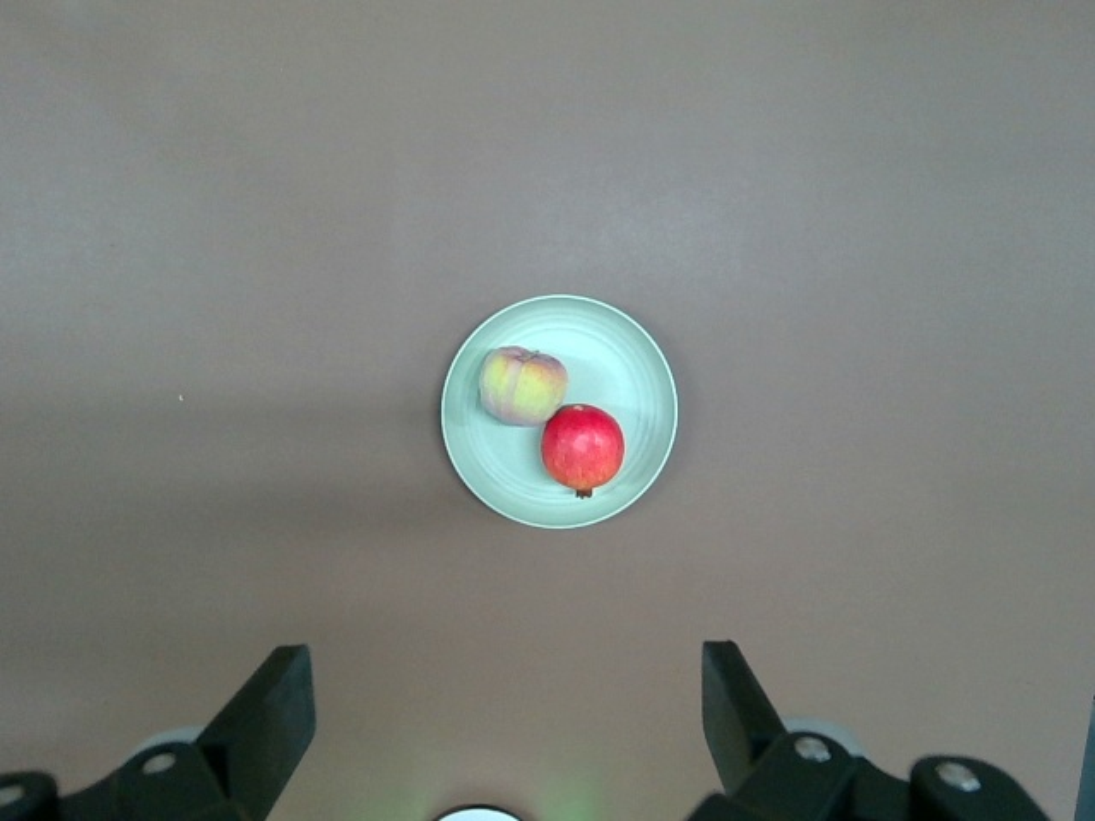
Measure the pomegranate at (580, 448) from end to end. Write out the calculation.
True span ~ 7.6 cm
Edge pixels: (552, 477), (611, 417)
Span in pixels = sqrt((611 - 552)**2 + (477 - 417)**2) = 84 px
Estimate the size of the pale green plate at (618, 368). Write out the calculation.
True span ~ 22.2 cm
Edge pixels: (442, 411), (676, 411)
Span in pixels = 676 - 442 = 234 px
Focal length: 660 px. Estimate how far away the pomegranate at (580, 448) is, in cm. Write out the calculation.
Distance from the camera = focal length * true span / span in pixels = 660 * 7.6 / 84 = 59.7 cm
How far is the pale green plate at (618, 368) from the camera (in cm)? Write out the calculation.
Distance from the camera = focal length * true span / span in pixels = 660 * 22.2 / 234 = 62.6 cm
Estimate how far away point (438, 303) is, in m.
0.629
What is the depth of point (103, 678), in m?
0.674
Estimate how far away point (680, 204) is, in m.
0.620
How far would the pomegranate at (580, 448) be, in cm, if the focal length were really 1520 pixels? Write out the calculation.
Distance from the camera = focal length * true span / span in pixels = 1520 * 7.6 / 84 = 137.5 cm
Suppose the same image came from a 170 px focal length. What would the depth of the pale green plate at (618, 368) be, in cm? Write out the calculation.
Distance from the camera = focal length * true span / span in pixels = 170 * 22.2 / 234 = 16.1 cm
